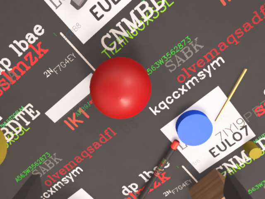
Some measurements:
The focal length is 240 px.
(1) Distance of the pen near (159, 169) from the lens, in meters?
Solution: Roughly 0.326 m.
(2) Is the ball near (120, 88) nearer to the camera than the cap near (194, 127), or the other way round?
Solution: The ball is closer.
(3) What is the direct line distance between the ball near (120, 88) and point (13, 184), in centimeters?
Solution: About 23.4 cm, straight-line.
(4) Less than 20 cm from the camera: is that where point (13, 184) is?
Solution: no
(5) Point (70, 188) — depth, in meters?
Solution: 0.344 m or so.
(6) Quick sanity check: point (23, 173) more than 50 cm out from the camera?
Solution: no
